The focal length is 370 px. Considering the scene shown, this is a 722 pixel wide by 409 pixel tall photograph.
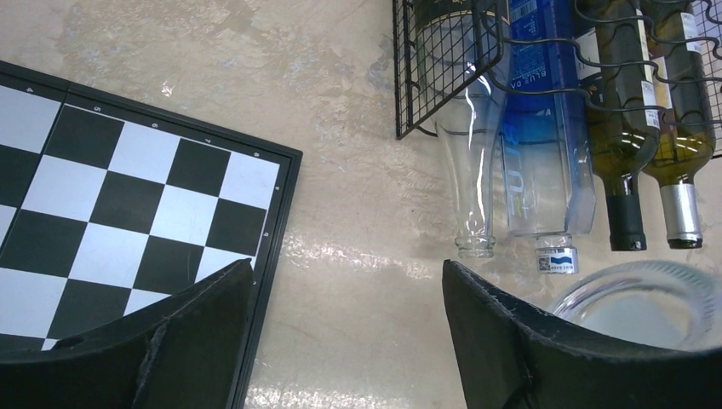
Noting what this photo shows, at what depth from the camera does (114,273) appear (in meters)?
0.231

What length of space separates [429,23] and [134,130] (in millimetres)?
237

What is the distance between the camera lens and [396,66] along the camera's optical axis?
13.87 inches

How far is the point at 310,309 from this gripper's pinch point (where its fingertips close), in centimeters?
16.0

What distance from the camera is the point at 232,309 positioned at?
0.125 m

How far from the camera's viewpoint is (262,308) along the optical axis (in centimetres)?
26.3

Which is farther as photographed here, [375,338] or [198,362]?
[375,338]

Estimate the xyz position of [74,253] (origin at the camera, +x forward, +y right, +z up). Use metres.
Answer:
(0.225, -0.182, -0.029)

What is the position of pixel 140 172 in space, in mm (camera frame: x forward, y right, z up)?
(245, -153, 24)

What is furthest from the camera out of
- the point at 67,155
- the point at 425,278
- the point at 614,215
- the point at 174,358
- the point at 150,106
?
the point at 614,215

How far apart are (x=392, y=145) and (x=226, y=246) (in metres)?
0.171

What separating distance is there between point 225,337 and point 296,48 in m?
0.273

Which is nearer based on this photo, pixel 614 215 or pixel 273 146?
pixel 273 146

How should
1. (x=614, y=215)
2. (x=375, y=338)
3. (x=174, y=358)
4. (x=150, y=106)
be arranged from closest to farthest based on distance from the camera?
(x=174, y=358) < (x=150, y=106) < (x=375, y=338) < (x=614, y=215)

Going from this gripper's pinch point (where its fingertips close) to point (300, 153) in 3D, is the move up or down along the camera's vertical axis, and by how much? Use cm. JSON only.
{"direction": "up", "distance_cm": 6.6}

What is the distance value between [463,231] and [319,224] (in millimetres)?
118

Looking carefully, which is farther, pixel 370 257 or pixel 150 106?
pixel 370 257

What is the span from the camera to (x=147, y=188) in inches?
9.66

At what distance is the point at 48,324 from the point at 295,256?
158mm

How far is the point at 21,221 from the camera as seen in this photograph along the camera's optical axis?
0.219 meters

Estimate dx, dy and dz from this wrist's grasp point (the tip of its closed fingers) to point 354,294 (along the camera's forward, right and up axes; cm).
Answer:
(15.9, -0.2, -4.8)

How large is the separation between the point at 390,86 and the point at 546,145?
0.151m

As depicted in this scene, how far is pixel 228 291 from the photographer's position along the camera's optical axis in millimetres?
122

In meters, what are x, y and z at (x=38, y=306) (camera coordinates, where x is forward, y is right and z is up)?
(0.216, -0.195, -0.059)

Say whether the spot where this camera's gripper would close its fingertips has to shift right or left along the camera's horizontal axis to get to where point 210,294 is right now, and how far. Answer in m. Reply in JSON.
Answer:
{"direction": "left", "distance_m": 0.038}

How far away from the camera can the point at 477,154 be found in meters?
0.300

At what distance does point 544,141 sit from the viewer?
322 mm
